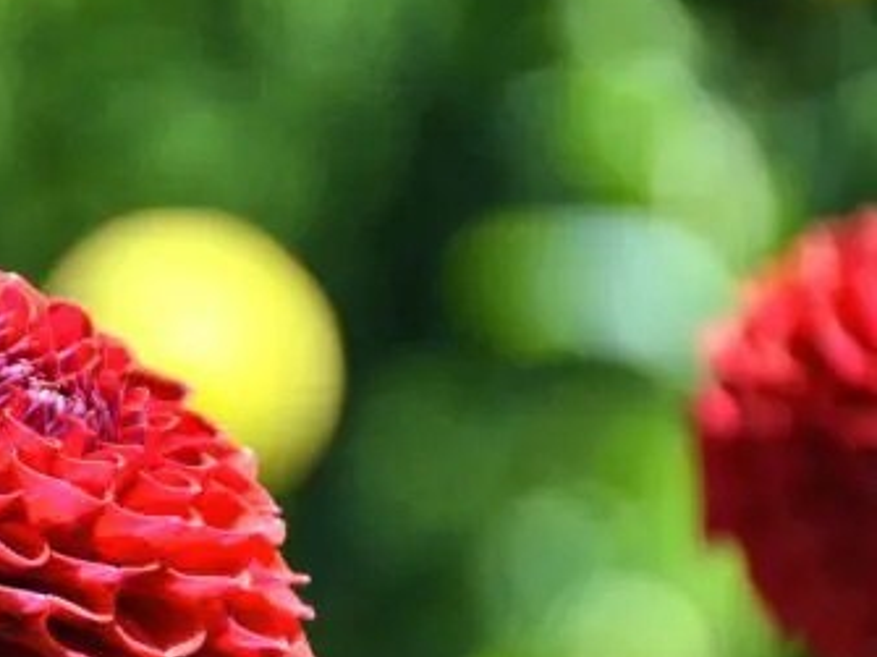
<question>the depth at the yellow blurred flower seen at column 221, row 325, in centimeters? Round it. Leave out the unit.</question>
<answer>94</answer>
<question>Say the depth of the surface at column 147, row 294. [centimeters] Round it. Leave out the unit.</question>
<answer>95</answer>
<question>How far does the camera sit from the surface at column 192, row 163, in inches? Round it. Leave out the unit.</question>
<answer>45</answer>
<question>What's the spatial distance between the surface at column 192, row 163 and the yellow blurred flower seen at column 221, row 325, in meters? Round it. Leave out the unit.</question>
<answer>0.21</answer>
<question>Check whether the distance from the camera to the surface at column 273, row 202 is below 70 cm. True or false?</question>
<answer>False</answer>
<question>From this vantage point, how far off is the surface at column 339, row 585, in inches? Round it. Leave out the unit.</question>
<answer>48</answer>
